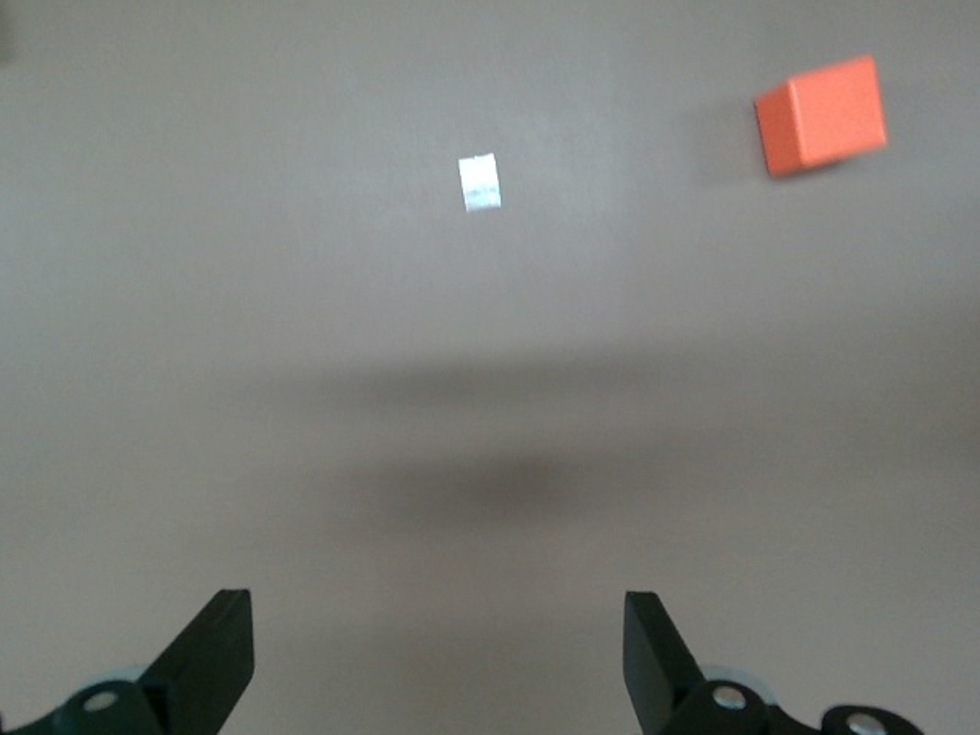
Input: Should you shift left or right to be lined up with the orange cube? Tell me briefly.
Output: Pretty sure it's right.
Input: Using the camera on my hand, how far up or down is the orange cube from where I point? Tell me briefly.
Output: Looks like 0.19m up.
Input: how far do the fingers have to go forward to get to the orange cube
Tell me briefly.
Output: The orange cube: 0.21m.
